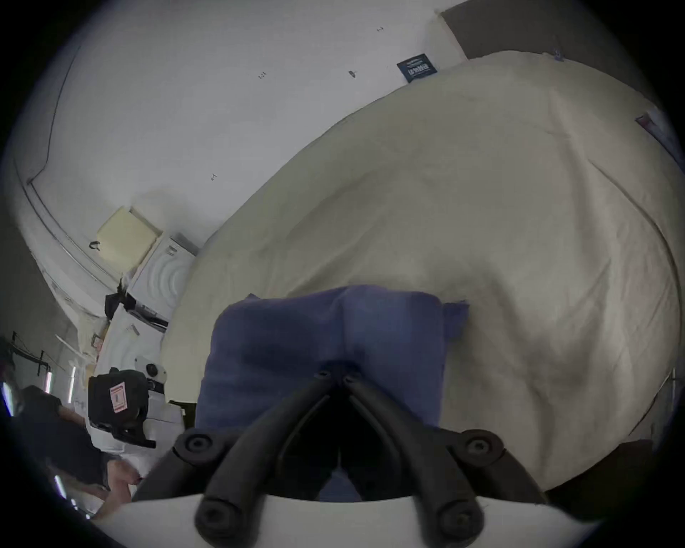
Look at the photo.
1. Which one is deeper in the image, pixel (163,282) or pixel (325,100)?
Of pixel (325,100) and pixel (163,282), the more remote from the camera is pixel (163,282).
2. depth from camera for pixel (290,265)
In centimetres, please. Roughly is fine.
Pixel (290,265) appears at a camera distance of 25 centimeters.
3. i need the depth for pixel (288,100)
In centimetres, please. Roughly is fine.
The distance between the lens and pixel (288,100) is 74 centimeters.
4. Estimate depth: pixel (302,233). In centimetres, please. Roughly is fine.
In camera coordinates, pixel (302,233) has a depth of 28 centimeters.
